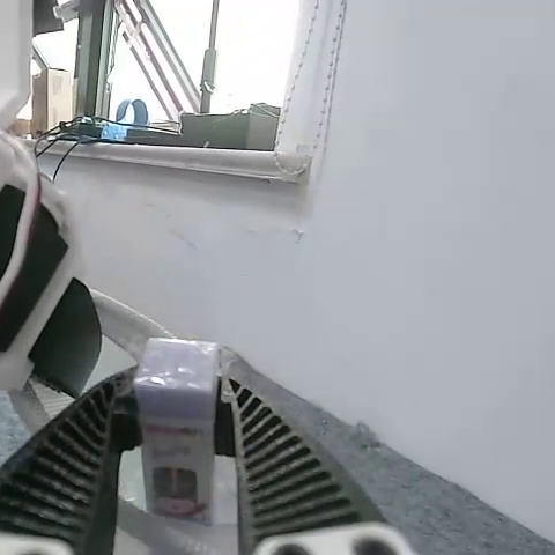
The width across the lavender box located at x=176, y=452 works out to 18 millimeters.
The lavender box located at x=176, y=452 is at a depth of 125 millimeters.
